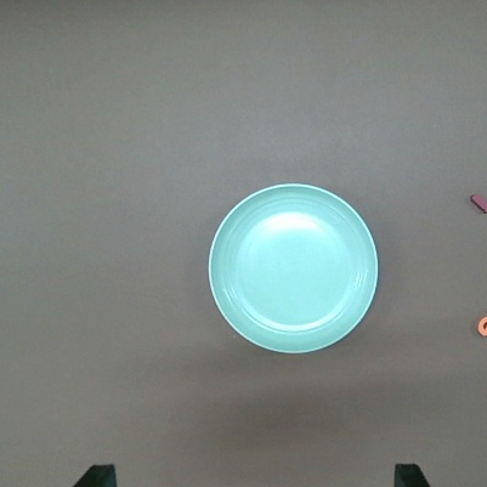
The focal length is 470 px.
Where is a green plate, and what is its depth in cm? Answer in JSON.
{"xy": [292, 270], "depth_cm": 56.7}
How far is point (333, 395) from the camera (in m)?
0.59
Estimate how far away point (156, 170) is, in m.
0.56
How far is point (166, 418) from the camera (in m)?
0.60
